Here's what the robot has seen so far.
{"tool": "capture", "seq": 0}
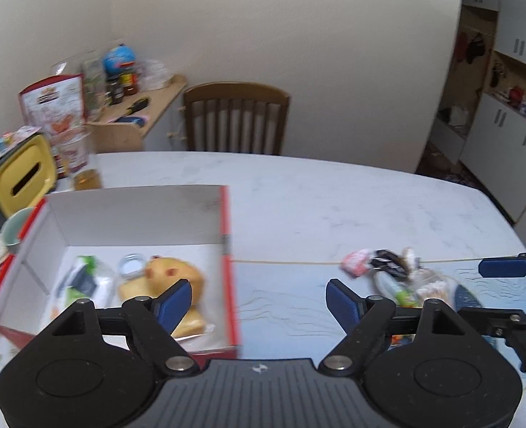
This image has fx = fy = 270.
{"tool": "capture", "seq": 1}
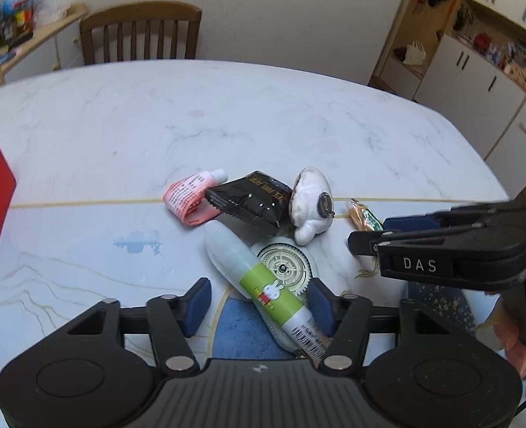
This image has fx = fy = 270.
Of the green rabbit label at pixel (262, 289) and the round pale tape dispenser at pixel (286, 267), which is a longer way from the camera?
round pale tape dispenser
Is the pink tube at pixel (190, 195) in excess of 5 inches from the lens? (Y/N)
Y.
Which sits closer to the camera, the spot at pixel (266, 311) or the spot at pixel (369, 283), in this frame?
spot at pixel (266, 311)
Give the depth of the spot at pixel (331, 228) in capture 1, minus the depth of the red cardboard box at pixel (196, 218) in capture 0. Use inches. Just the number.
-5.5
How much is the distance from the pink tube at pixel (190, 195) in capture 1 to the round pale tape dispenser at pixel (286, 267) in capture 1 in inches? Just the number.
3.2
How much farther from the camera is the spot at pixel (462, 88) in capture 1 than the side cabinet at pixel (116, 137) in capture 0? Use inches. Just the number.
37.4
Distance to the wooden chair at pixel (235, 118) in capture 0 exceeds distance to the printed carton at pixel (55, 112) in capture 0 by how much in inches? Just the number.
28.0
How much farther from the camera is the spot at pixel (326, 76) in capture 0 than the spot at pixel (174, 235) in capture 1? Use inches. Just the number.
34.8
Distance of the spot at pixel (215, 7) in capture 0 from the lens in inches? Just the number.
33.4
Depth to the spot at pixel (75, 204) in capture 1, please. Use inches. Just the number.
7.4
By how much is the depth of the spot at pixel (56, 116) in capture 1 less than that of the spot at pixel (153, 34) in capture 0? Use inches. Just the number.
25.1
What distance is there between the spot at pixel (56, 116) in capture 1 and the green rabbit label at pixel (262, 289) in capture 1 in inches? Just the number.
13.0
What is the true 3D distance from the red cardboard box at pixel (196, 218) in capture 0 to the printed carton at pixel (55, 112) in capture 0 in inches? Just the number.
17.4
